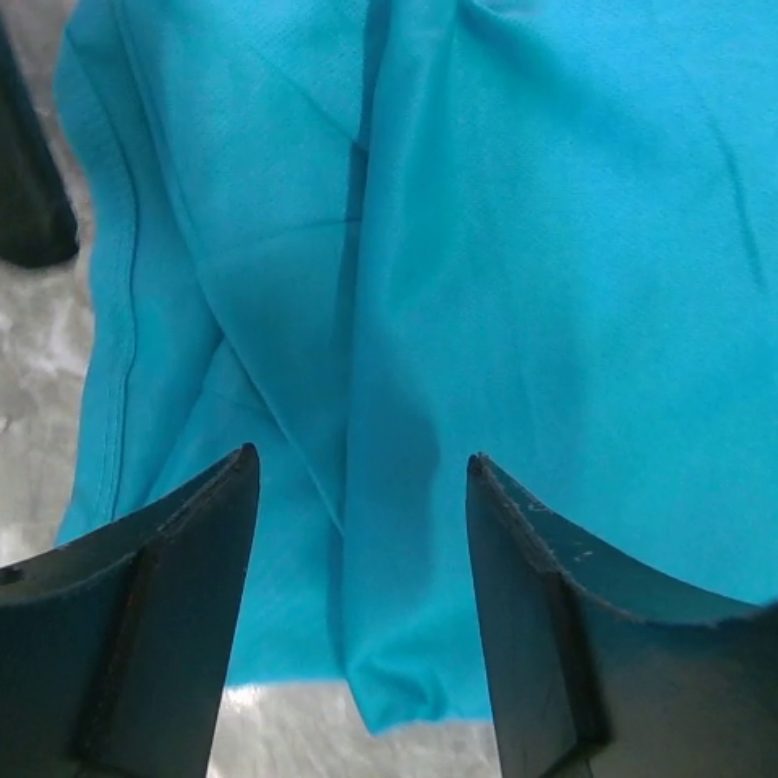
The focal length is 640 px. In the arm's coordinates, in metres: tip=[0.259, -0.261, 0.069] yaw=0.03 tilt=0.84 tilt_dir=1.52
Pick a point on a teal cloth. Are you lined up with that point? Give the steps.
Teal cloth: pixel (412, 235)
Going straight down, the gripper lands at: (356, 449)
Offset right in the picture: about 0.014 m
Offset up in the picture: about 0.060 m
Picture right, in the arm's axes = (cos(yaw), sin(yaw)) = (cos(0.03), sin(0.03)) = (1.000, 0.030)
Picture up, in the arm's axes = (-sin(yaw), cos(yaw)) = (-0.030, 1.000)
Move = offset right * picture right + offset up * picture up = 0.014 * (1.000, 0.030) + 0.060 * (-0.030, 1.000) = (0.012, 0.060) m
Target = tip + move = (0.259, -0.261) + (0.012, 0.060) = (0.271, -0.201) m
Length of the move = sqrt(0.012^2 + 0.060^2) = 0.061 m
Lined up (within 0.02 m)? 0.061 >= 0.02, so no
